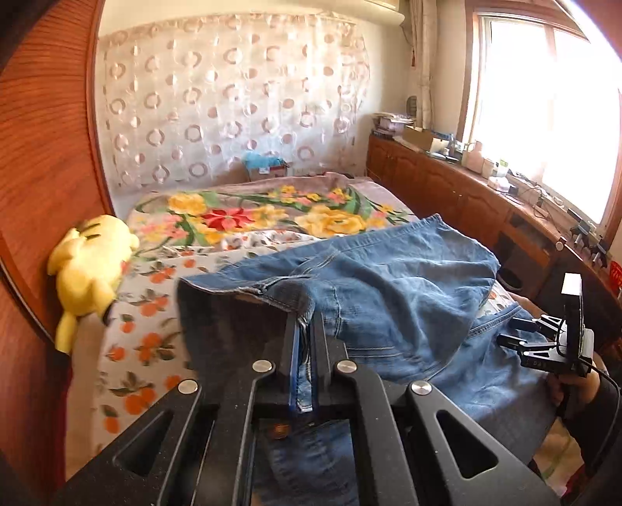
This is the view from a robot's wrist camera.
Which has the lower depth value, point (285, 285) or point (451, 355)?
point (285, 285)
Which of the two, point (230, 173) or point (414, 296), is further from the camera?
point (230, 173)
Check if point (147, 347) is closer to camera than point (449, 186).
yes
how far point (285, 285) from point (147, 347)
21.3 centimetres
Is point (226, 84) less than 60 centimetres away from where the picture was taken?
no
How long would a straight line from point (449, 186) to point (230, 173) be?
170.8 centimetres
